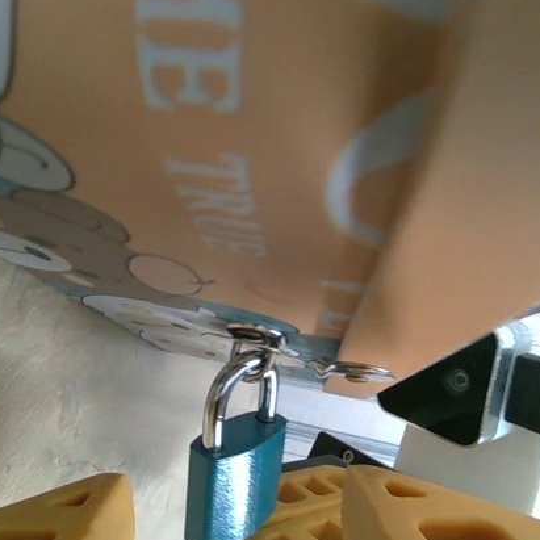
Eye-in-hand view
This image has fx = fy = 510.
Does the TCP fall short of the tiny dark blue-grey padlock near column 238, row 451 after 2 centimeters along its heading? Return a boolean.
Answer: False
